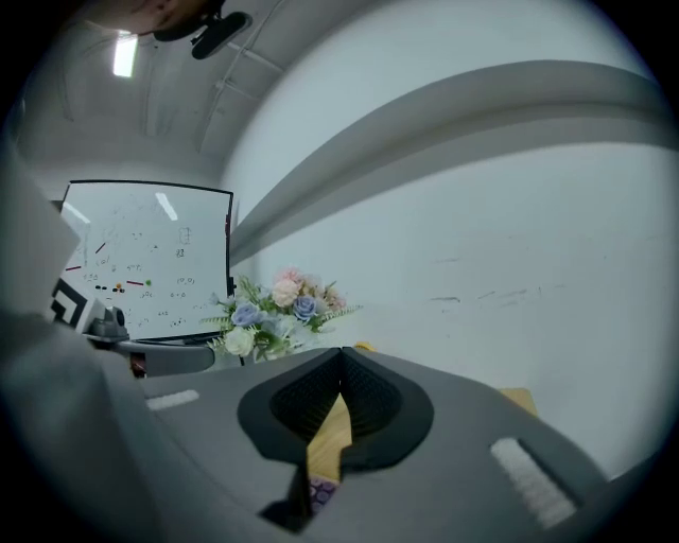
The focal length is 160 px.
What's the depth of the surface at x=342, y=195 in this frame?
approximately 22.1 inches
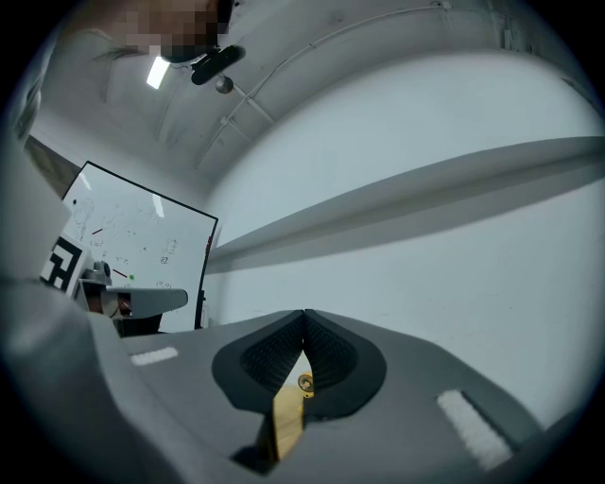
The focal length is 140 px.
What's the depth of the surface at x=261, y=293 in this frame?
approximately 29.7 inches
